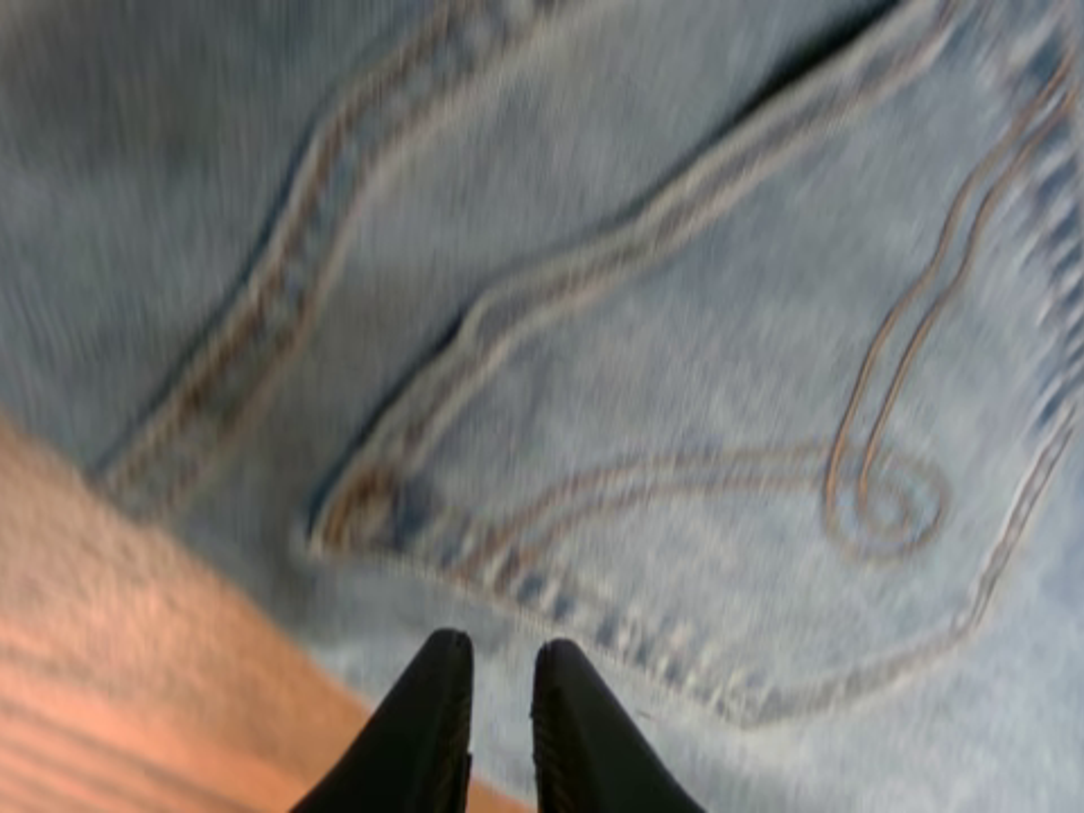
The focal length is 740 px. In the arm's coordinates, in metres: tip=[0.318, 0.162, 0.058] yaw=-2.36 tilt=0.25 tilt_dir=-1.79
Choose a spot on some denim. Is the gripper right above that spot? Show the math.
Denim: at (637, 326)
Going straight down, the gripper lands at: (439, 471)
Offset right in the image ≈ 0.043 m
Offset up in the image ≈ 0.029 m
Image right, in the arm's axes = (cos(yaw), sin(yaw)) = (cos(-2.36), sin(-2.36)) = (-0.710, -0.704)
Image up, in the arm's axes = (-sin(yaw), cos(yaw)) = (0.704, -0.710)
Move = offset right × image right + offset up × image up = 0.043 × (-0.710, -0.704) + 0.029 × (0.704, -0.710) = (-0.010, -0.051) m
Goal = tip + move = (0.318, 0.162) + (-0.010, -0.051) = (0.308, 0.111) m
Distance to move = √((-0.010)² + (-0.051)²) = 0.052 m
Lined up (within 0.02 m)? 0.052 ≥ 0.02, so no
